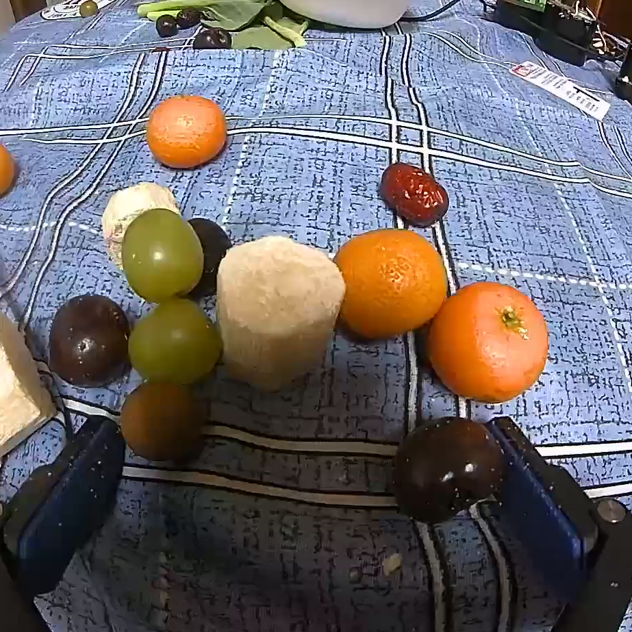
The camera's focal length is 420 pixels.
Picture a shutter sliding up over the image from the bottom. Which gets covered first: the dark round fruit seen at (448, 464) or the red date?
The dark round fruit.

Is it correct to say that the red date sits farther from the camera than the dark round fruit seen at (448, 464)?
Yes.

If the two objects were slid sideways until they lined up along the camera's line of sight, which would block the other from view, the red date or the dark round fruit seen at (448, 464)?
The dark round fruit.

